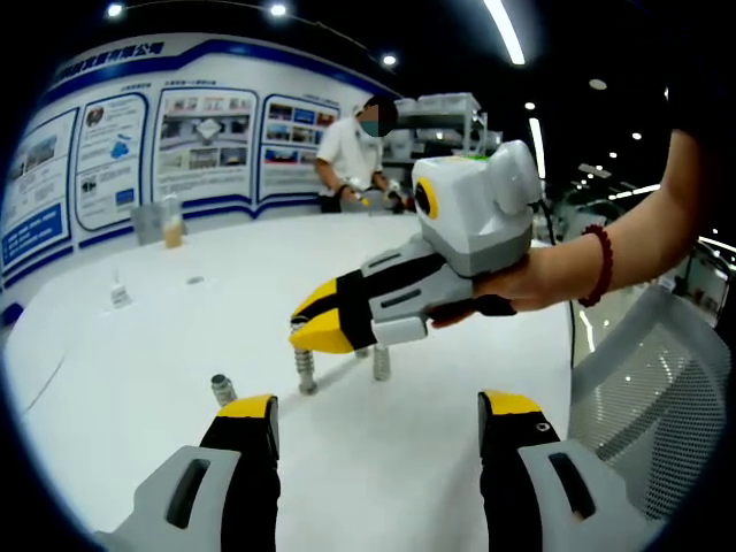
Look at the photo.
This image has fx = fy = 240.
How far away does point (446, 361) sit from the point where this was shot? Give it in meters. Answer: around 0.256 meters
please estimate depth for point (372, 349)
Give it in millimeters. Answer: around 271 millimeters
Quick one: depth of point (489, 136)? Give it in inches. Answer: around 108.7 inches
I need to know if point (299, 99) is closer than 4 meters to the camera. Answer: yep
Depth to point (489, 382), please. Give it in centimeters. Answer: around 22.3 centimeters
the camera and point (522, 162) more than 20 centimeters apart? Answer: nope
